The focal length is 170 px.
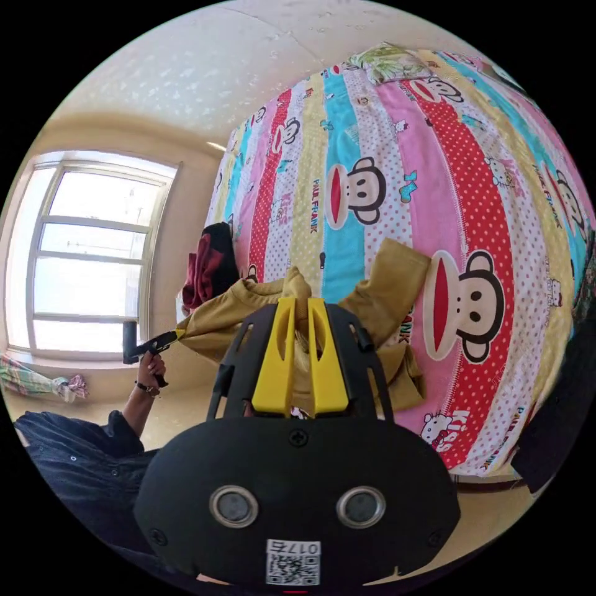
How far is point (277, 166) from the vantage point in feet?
1.63

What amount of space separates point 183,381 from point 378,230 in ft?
5.48

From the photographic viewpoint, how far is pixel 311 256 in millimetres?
409

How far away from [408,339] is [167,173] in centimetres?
174.8

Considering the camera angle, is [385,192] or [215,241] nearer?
[385,192]

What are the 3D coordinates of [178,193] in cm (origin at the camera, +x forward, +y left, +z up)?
(96.7, 90.2, 83.6)

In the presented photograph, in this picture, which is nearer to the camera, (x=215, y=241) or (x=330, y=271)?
(x=330, y=271)

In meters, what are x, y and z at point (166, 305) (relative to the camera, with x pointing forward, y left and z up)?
(1.064, 0.972, -0.006)

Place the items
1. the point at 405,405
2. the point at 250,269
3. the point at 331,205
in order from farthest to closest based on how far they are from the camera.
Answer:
the point at 250,269, the point at 331,205, the point at 405,405

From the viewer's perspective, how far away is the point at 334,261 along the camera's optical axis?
1.219 ft

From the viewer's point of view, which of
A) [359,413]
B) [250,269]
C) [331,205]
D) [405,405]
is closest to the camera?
[359,413]

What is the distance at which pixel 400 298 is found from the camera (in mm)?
268

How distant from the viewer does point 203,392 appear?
1.26 metres

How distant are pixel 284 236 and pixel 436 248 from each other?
1.226ft

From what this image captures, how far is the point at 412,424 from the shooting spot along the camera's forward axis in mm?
232

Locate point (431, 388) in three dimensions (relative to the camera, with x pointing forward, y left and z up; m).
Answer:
(0.226, -0.231, -0.145)

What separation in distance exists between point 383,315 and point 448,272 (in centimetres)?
14.1

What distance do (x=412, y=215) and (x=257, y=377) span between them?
0.37 meters

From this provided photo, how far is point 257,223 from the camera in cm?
54.5

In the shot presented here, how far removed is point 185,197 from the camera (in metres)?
1.01

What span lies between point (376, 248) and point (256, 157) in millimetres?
713

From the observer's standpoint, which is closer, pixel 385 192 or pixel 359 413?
pixel 359 413

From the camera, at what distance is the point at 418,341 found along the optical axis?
10.05 inches
